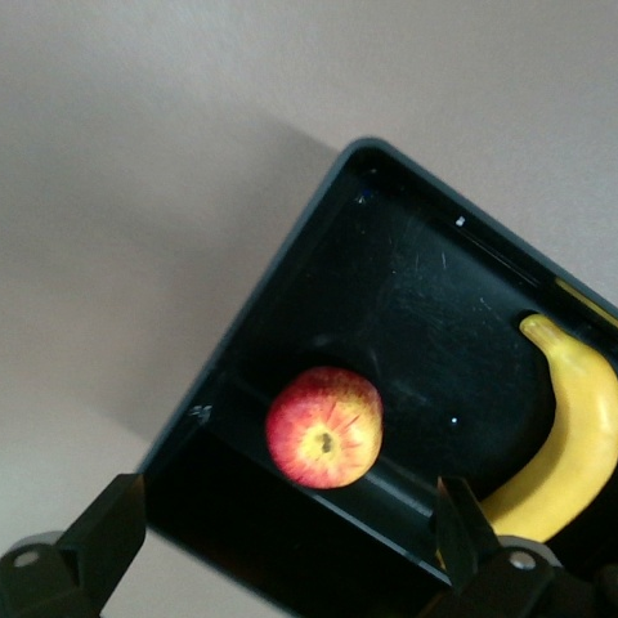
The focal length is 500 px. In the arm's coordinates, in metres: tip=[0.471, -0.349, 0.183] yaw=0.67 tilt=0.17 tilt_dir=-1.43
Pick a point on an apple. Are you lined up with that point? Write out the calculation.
Apple: pixel (325, 419)
Where the gripper would land: (330, 341)
Error right in the picture ~ 0.001 m
Error up in the picture ~ -0.026 m
Picture right, in the arm's axes = (cos(yaw), sin(yaw)) = (cos(0.67), sin(0.67)) = (0.784, 0.621)
Picture up, in the arm's axes = (-sin(yaw), cos(yaw)) = (-0.621, 0.784)
Move = error right * picture right + error up * picture up = 0.001 * (0.784, 0.621) + (-0.026) * (-0.621, 0.784) = (0.017, -0.020) m
Target = tip + move = (0.471, -0.349) + (0.017, -0.020) = (0.488, -0.369) m
Distance to move = sqrt(0.017**2 + (-0.020)**2) = 0.026 m
Lined up (within 0.02 m)? 0.026 >= 0.02, so no
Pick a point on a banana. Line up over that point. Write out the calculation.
Banana: pixel (554, 488)
Where the gripper would land: (330, 341)
Error right in the picture ~ 0.143 m
Error up in the picture ~ -0.084 m
Picture right, in the arm's axes = (cos(yaw), sin(yaw)) = (cos(0.67), sin(0.67)) = (0.784, 0.621)
Picture up, in the arm's axes = (-sin(yaw), cos(yaw)) = (-0.621, 0.784)
Move = error right * picture right + error up * picture up = 0.143 * (0.784, 0.621) + (-0.084) * (-0.621, 0.784) = (0.164, 0.023) m
Target = tip + move = (0.471, -0.349) + (0.164, 0.023) = (0.635, -0.326) m
Distance to move = sqrt(0.164**2 + 0.023**2) = 0.166 m
Already lined up (within 0.02 m)? 0.166 >= 0.02, so no
